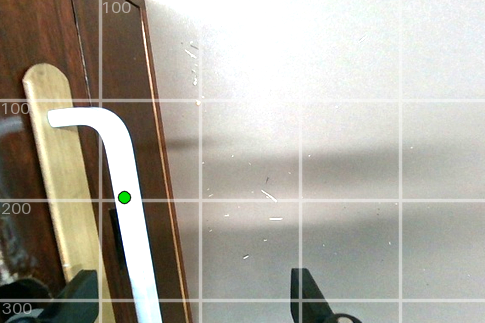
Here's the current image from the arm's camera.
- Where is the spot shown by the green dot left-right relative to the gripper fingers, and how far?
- Left by 30 mm.
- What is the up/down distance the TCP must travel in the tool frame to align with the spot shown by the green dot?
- Up by 46 mm.
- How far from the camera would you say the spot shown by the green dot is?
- Approx. 145 mm.
